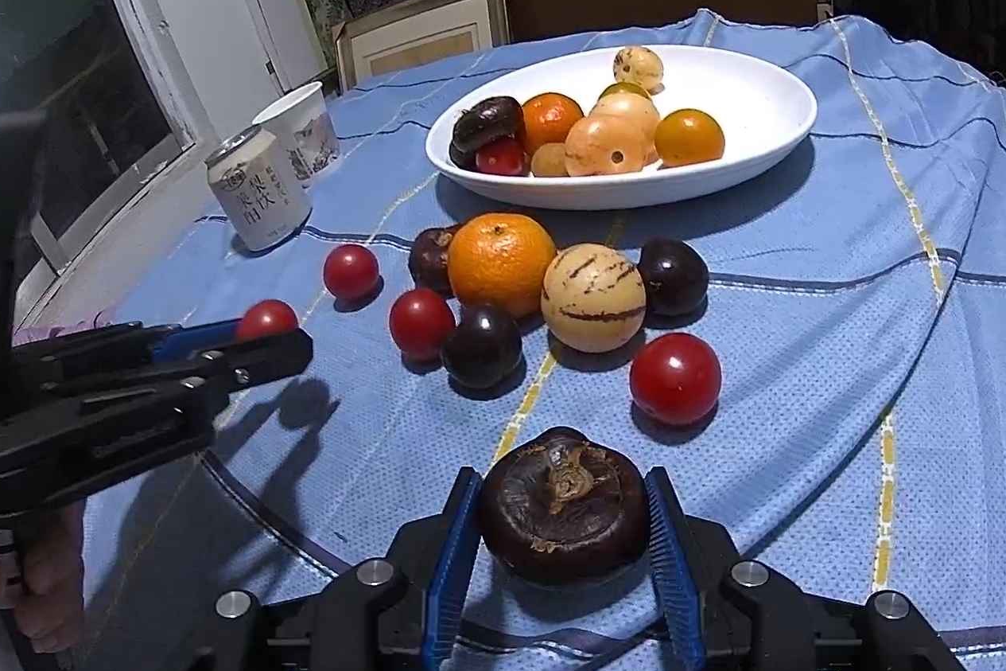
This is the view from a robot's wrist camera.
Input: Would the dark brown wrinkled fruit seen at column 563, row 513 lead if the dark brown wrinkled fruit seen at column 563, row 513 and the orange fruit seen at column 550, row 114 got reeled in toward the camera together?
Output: yes
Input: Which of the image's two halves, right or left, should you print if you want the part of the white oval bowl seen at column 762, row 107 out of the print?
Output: left
